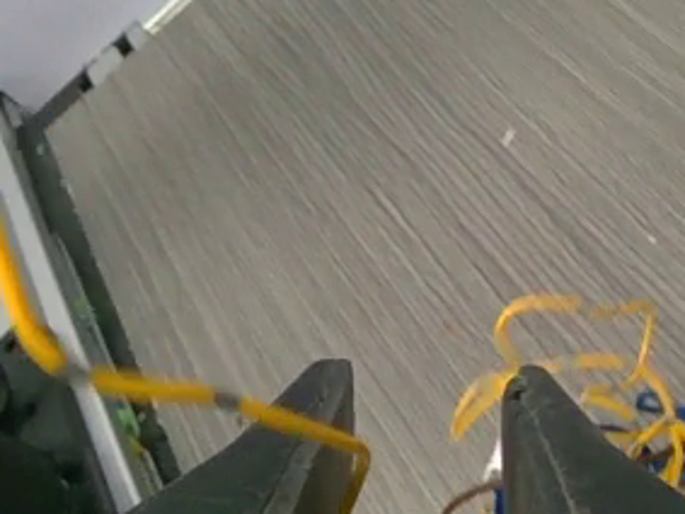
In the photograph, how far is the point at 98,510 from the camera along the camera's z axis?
386mm

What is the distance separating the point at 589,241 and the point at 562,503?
0.253 meters

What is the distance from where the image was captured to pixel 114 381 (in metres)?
0.411

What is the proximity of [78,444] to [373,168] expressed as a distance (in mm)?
155

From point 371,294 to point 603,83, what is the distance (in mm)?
111

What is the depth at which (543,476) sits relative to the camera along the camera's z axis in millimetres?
98

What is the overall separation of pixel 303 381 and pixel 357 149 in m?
0.287

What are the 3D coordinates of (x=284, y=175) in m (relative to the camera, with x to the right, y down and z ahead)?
(-0.022, -0.033, 0.434)

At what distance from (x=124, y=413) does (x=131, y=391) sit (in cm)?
1.9

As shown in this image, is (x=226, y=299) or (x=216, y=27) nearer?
(x=226, y=299)

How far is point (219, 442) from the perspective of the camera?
1.251 ft

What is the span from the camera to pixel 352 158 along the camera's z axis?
0.416 m

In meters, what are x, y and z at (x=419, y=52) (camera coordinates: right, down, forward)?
(0.033, -0.083, 0.425)

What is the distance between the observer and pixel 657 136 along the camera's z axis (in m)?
0.340

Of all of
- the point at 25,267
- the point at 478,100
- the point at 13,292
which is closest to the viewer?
the point at 478,100

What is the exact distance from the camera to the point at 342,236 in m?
0.398

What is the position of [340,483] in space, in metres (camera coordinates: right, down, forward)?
(0.000, 0.027, 0.124)

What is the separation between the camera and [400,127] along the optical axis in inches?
16.17

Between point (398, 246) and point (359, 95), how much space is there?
0.272 ft

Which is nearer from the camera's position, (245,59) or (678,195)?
(678,195)

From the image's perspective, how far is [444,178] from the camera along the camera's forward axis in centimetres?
38.4

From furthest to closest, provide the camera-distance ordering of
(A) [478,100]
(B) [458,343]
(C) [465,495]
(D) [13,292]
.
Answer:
(D) [13,292]
(A) [478,100]
(B) [458,343]
(C) [465,495]

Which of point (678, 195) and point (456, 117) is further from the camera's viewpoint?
point (456, 117)
